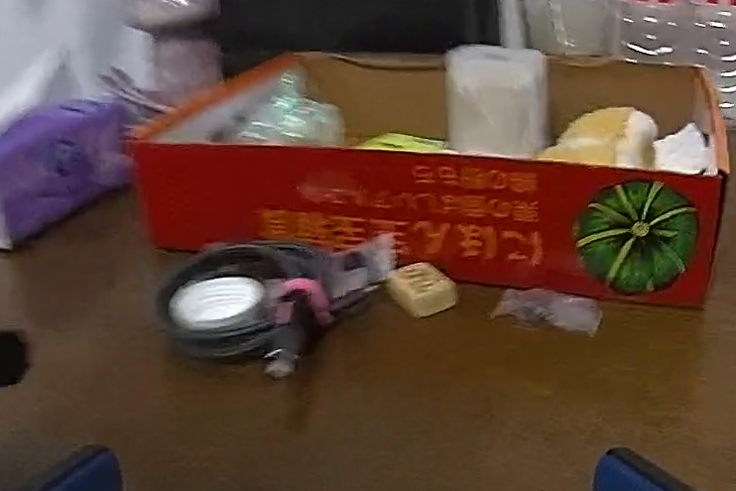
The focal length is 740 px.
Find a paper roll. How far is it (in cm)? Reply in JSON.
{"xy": [497, 101], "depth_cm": 46.9}
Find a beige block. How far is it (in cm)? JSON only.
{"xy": [425, 290], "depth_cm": 34.8}
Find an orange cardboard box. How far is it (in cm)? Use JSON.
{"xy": [428, 215], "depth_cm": 35.8}
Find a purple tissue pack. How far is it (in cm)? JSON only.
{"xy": [31, 176], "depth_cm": 47.0}
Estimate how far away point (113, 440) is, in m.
0.29
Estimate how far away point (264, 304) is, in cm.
34.1
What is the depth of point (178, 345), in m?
0.34
